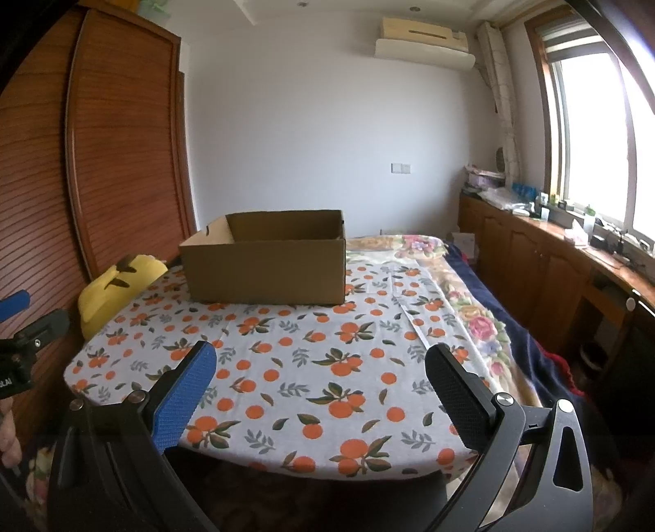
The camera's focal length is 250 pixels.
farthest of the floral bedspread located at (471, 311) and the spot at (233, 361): the floral bedspread located at (471, 311)
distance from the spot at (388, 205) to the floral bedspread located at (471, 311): 1.5 meters
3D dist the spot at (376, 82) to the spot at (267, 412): 2.3 meters
